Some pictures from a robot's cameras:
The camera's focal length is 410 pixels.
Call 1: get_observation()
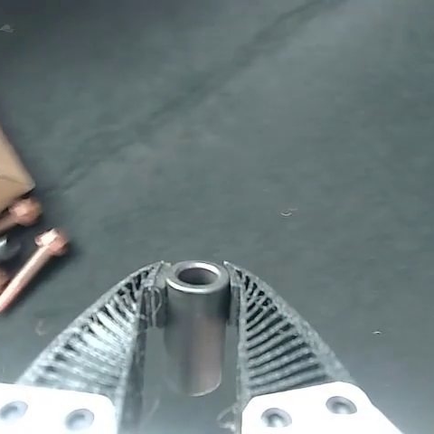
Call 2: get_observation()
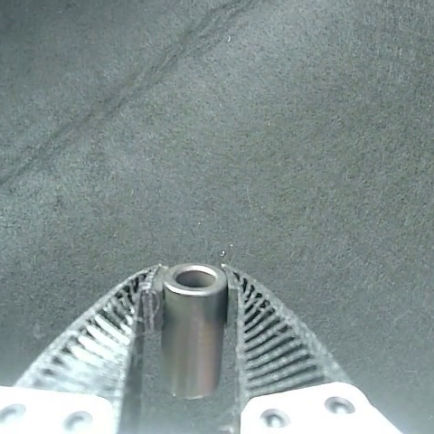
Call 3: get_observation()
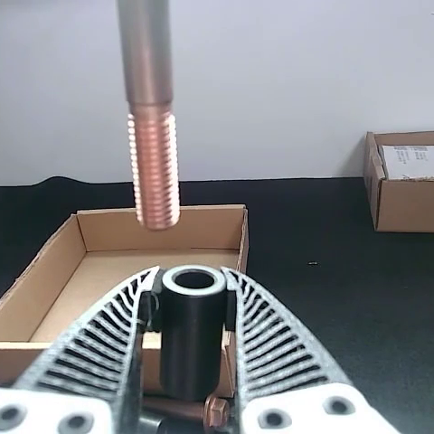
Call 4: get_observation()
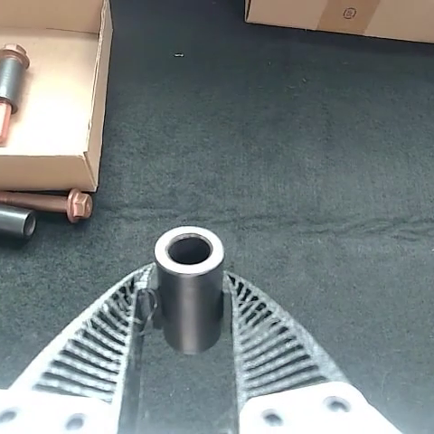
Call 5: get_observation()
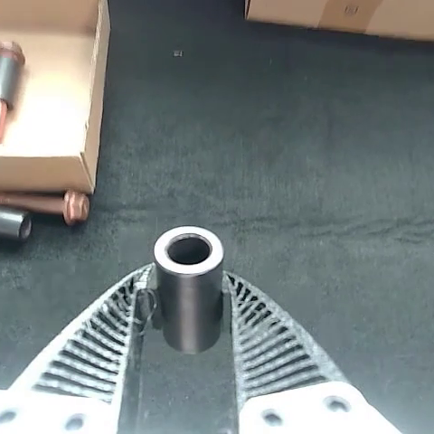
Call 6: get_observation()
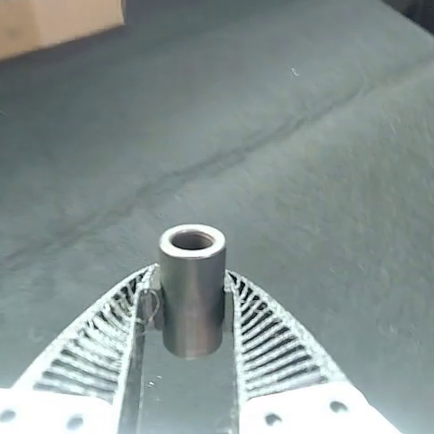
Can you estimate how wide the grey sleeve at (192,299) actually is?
1.8 cm
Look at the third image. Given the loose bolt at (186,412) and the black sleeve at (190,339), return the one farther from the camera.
the loose bolt
